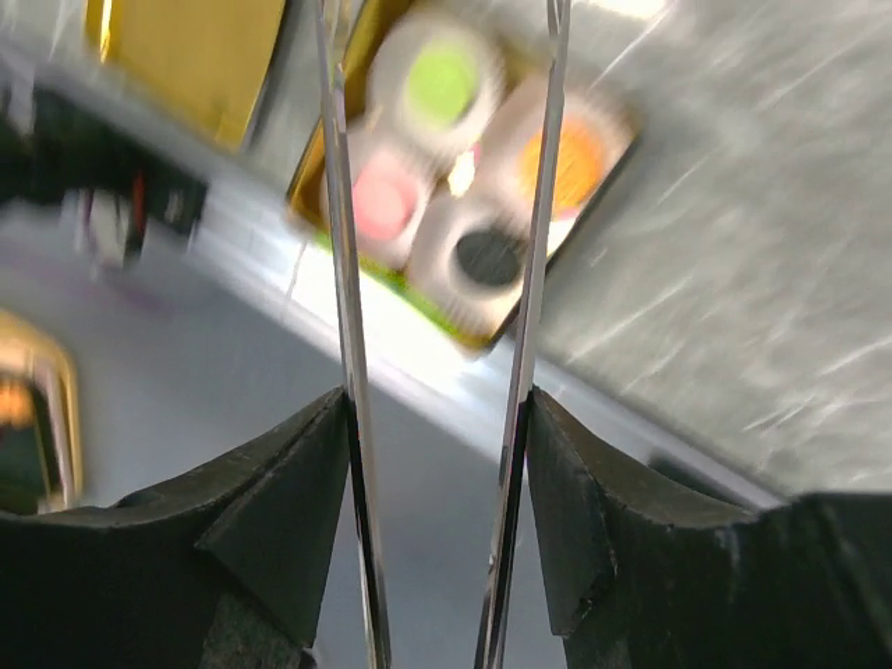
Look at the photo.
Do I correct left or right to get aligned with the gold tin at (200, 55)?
Left.
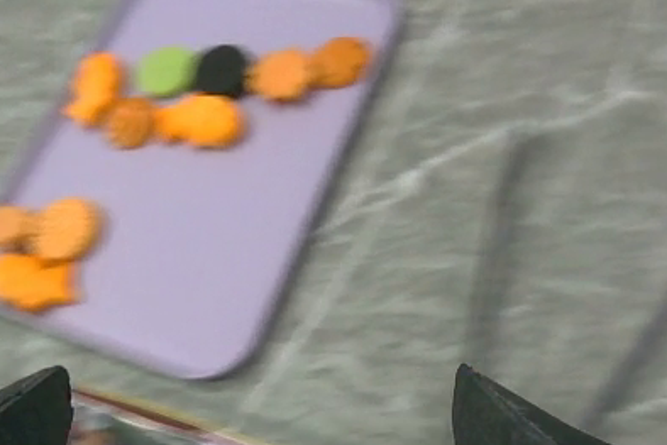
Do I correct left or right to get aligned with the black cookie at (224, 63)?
Left.
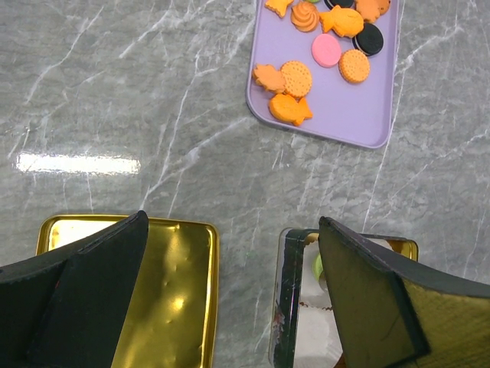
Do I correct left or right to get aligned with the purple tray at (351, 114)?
Right.
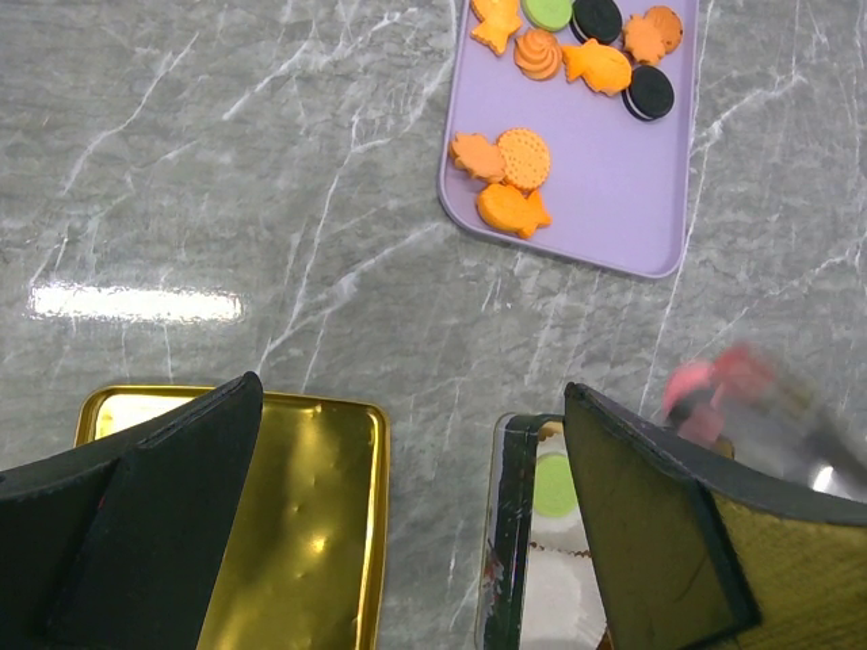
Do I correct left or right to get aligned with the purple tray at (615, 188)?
Right.
